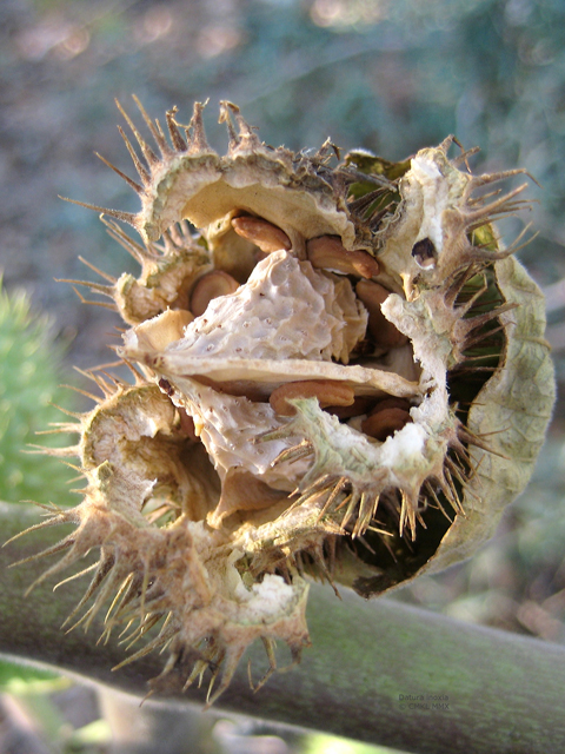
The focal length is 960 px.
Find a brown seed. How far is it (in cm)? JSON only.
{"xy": [311, 391], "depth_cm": 5.8}
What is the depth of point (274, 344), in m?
0.059
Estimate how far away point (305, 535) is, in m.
0.057
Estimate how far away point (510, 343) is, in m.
0.062
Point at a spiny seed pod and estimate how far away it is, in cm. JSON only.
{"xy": [300, 390], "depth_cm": 5.8}
